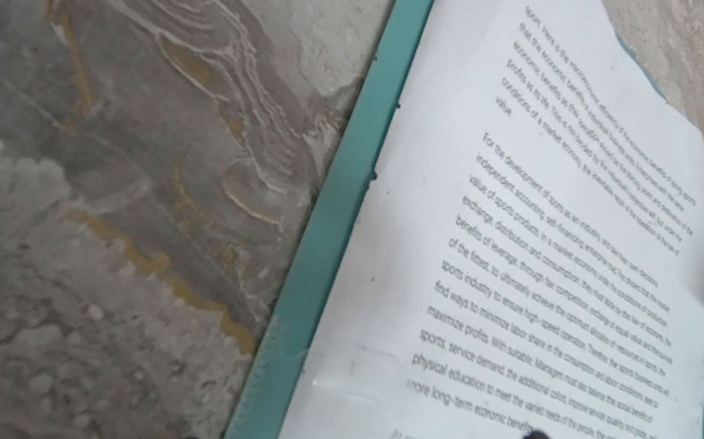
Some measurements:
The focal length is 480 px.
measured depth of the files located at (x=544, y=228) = 16.6 centimetres
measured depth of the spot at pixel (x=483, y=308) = 14.9 centimetres
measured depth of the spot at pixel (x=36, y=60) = 8.6 centimetres
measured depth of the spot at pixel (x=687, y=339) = 22.8 centimetres
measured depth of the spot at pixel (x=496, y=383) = 15.2 centimetres
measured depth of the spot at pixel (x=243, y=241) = 10.7 centimetres
